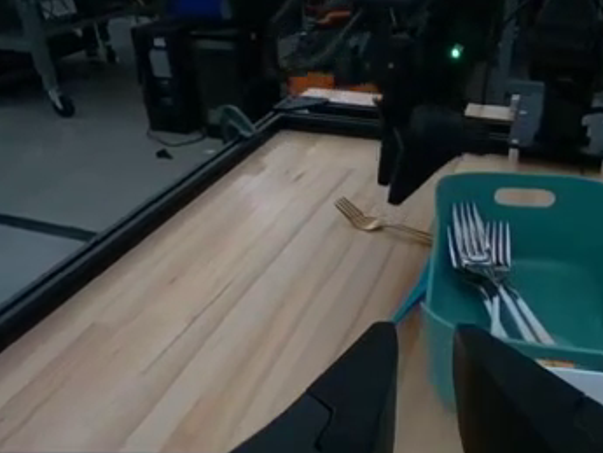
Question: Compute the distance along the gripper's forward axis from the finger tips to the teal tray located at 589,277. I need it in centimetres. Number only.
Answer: 32.9

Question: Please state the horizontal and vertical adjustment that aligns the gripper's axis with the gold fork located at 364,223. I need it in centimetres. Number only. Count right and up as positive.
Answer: -2.8, -10.2

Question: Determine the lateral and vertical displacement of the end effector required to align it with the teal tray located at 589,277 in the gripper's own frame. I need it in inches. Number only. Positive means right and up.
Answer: +6.2, -4.6

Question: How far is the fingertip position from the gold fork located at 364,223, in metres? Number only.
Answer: 0.446

